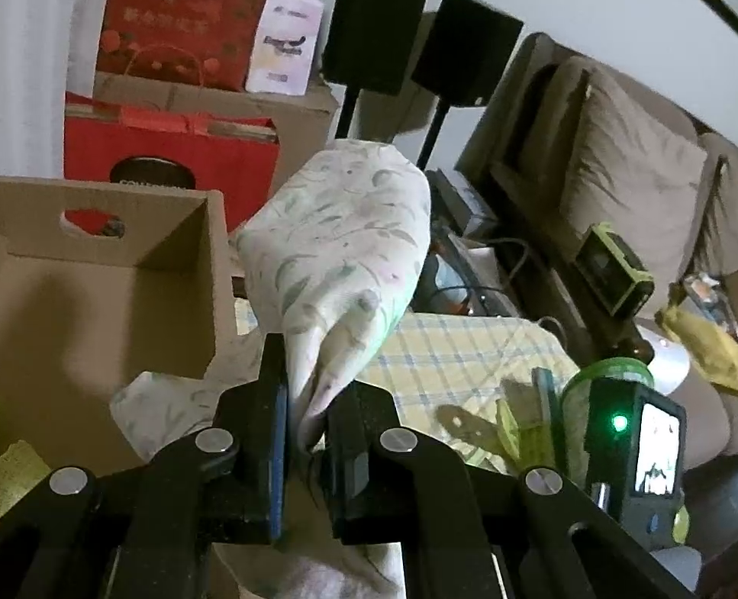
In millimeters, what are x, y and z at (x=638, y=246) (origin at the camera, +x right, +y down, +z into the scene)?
(667, -103, 1023)

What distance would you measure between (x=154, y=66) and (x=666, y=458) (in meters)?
0.707

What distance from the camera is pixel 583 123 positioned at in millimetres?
962

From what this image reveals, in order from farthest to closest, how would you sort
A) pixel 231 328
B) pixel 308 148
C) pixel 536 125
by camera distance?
pixel 536 125 → pixel 308 148 → pixel 231 328

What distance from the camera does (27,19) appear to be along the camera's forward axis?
0.277 meters

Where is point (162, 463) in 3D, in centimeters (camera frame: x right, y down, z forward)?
(-3.4, 2.9, 7.1)

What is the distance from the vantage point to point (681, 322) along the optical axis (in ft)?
3.488

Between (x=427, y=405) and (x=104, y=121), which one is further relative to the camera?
(x=104, y=121)

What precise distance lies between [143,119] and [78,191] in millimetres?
237

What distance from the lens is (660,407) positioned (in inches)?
8.66

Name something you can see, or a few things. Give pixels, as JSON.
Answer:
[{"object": "pale floral-print cloth bag", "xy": [346, 242]}]

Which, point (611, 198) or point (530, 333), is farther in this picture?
point (611, 198)

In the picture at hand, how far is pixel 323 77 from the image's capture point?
75.8cm

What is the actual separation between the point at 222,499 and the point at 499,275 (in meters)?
0.927

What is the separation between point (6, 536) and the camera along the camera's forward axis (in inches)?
1.89

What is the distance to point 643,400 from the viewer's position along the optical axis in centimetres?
21.1

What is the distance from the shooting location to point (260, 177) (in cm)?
61.7

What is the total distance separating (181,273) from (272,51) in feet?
1.303
